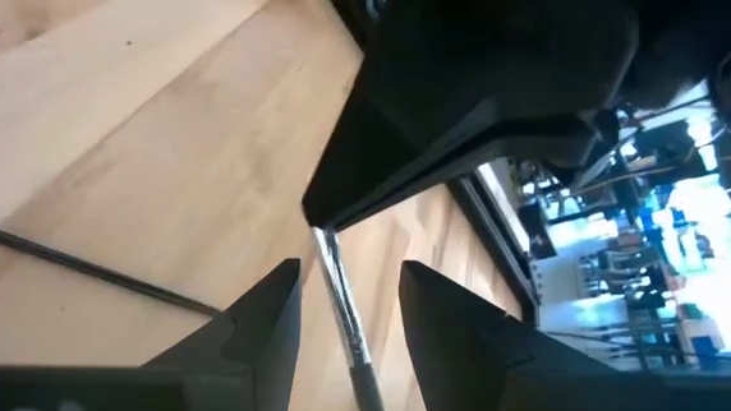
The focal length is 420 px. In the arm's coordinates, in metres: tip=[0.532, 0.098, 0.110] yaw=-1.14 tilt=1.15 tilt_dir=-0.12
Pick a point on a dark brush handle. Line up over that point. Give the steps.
Dark brush handle: at (366, 387)
Where the gripper would land: (339, 307)
Gap right in the image ≈ 0.011 m
Gap up in the image ≈ -0.019 m
Image right, in the arm's axes = (cos(yaw), sin(yaw)) = (cos(-1.14), sin(-1.14)) = (0.418, -0.909)
Image up, in the arm's axes = (-sin(yaw), cos(yaw)) = (0.909, 0.418)
Move = gap right × image right + gap up × image up = 0.011 × (0.418, -0.909) + (-0.019) × (0.909, 0.418) = (-0.013, -0.018) m
New position = tip + move = (0.532, 0.098) + (-0.013, -0.018) = (0.519, 0.080) m
Distance to move = √((-0.013)² + (-0.018)²) = 0.022 m
Lined up to begin with (within 0.02 m)? 0.022 ≥ 0.02, so no
